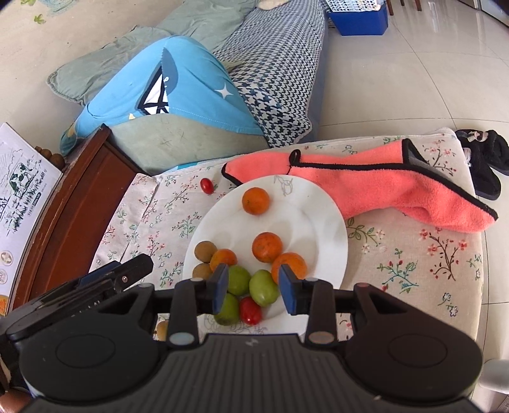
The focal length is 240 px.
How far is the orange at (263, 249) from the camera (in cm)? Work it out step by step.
True size ~ 3.1 cm
Edges: (255, 257), (278, 236)
Size in the image = sqrt((278 - 255)**2 + (257 - 236)**2) = 31 px
Distance from the camera = focal length * true size / size in the image = 240 * 3.1 / 31 = 24.0 cm
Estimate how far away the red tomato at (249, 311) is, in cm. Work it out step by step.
True size ~ 2.1 cm
Edges: (239, 312), (261, 310)
Size in the image = sqrt((261 - 239)**2 + (312 - 310)**2) = 22 px
Distance from the camera = focal length * true size / size in the image = 240 * 2.1 / 22 = 22.9 cm
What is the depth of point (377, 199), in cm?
19.7
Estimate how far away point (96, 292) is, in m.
0.127
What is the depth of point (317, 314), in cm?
7.0
